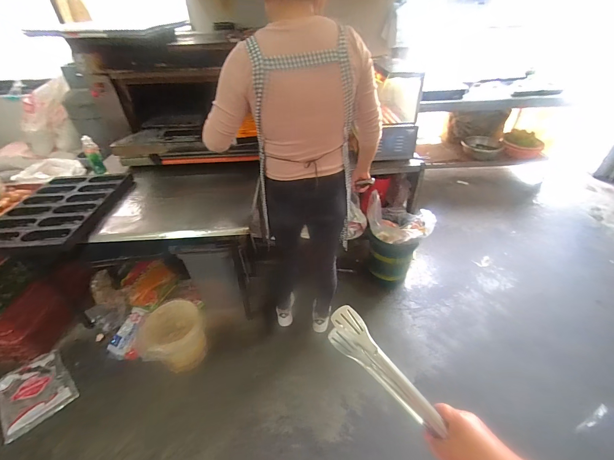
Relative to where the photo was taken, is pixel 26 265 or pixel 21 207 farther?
pixel 26 265

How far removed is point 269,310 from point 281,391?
44.0 cm

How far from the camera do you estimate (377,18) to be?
2.13 m

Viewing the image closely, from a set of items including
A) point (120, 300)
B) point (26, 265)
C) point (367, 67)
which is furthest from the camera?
point (120, 300)

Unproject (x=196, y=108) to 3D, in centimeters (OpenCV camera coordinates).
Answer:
(-70.1, -77.3, 183.2)

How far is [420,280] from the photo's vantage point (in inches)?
75.28

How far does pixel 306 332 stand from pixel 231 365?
1.371 ft

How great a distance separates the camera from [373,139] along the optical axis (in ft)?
3.52

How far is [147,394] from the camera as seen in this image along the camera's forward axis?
1.38 meters

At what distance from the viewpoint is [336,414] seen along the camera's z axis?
1.30m

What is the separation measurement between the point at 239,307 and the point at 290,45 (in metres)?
1.28

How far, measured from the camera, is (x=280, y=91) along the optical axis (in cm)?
86.4

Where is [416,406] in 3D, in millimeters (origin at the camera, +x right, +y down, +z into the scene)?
(166, 267, 438)

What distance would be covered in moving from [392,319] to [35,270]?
1.98m

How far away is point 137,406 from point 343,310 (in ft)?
4.54

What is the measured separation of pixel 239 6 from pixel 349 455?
9.048 feet

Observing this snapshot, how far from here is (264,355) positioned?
59.65 inches

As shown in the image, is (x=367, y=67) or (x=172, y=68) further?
(x=172, y=68)

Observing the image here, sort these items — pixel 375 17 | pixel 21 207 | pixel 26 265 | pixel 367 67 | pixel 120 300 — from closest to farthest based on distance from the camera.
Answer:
pixel 367 67, pixel 21 207, pixel 26 265, pixel 120 300, pixel 375 17

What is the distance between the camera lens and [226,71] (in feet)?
2.86

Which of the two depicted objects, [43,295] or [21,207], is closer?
[21,207]

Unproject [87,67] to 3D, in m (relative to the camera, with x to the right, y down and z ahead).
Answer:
(-1.095, -0.814, 1.443)

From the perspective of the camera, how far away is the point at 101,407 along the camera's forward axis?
4.413 feet
